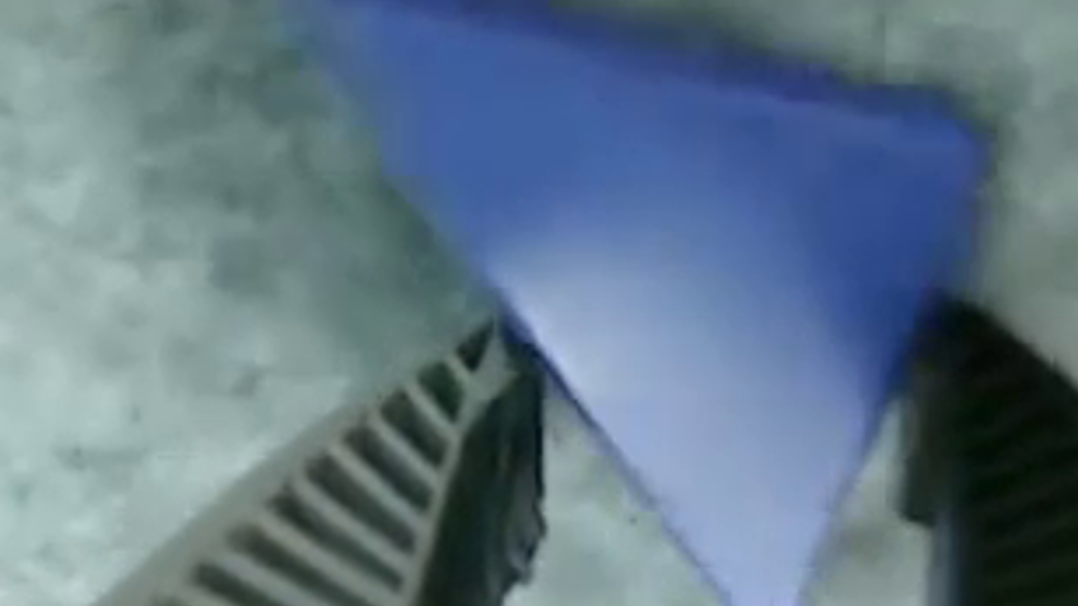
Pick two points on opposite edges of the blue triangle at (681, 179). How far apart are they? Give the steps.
Physical span ≈ 2.6 cm
Endpoints: (509, 314), (823, 68)
Apparent span = √((823 - 509)² + (314 - 68)²) = 399 px
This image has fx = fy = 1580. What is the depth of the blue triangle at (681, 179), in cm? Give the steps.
Distance = focal length × physical span / apparent span = 1580 × 2.6 / 399 = 10.3 cm
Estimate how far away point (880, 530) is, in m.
0.12
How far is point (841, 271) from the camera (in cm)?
10.3
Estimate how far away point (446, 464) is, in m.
0.10
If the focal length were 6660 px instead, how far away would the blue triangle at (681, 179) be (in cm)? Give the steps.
Distance = focal length × physical span / apparent span = 6660 × 2.6 / 399 = 43.4 cm
